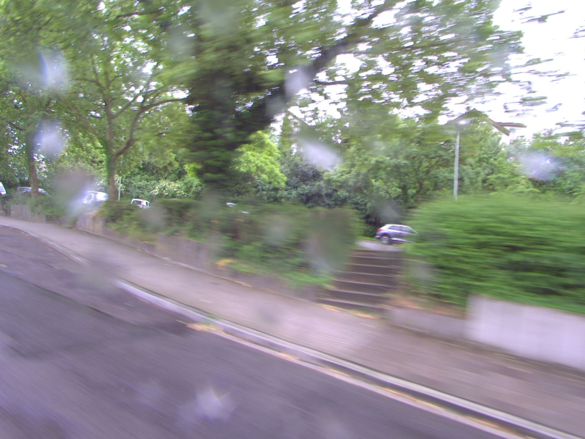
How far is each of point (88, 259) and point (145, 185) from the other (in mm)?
46024

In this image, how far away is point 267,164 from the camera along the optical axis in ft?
112

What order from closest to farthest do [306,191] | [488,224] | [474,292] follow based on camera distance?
[488,224] < [474,292] < [306,191]

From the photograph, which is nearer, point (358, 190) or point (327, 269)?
point (327, 269)

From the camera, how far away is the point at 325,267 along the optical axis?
815 cm

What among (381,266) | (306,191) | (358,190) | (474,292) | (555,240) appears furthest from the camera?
(306,191)

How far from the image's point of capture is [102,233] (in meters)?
15.0

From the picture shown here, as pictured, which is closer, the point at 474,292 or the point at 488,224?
the point at 488,224

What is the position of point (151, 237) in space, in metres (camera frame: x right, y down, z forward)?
(-4.62, 0.57, 11.84)

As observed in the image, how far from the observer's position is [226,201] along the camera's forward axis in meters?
10.5

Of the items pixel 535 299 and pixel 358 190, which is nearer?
pixel 535 299

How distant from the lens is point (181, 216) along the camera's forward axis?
12.1 m

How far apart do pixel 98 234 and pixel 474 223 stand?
14616mm

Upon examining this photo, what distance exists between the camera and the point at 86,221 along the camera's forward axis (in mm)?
16294

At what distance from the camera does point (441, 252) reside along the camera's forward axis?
595 cm

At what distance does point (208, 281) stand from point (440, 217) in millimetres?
4900

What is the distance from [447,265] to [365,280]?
71.9 inches

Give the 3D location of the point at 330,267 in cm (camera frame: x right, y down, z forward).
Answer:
(85, 105, 812)

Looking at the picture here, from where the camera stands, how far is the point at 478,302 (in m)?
5.54

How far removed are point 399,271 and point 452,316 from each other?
1.69 metres

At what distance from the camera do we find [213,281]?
7921mm

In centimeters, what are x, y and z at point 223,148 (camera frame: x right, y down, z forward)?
(-193, -189, 1006)

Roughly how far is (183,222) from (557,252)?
28.5 ft
